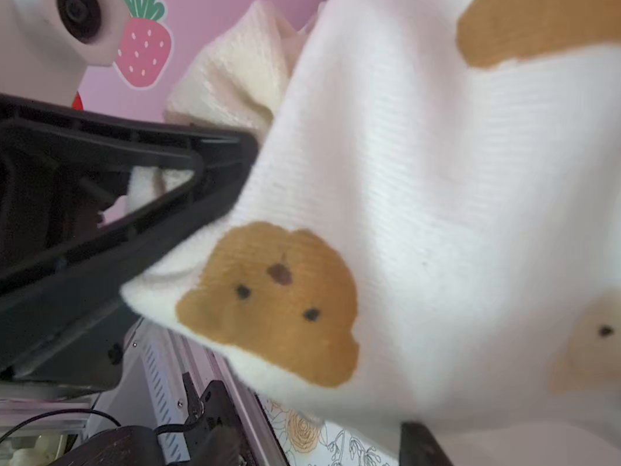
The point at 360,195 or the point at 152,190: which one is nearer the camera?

The point at 360,195.

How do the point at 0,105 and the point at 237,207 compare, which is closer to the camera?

The point at 237,207.

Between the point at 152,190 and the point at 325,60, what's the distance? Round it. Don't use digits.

Five centimetres.

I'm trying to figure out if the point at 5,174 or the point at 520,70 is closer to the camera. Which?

The point at 520,70.

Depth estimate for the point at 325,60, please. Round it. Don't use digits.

Eight centimetres.

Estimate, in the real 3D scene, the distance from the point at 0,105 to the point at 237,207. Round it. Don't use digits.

Seven centimetres.

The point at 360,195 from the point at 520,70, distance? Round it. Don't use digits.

Three centimetres.

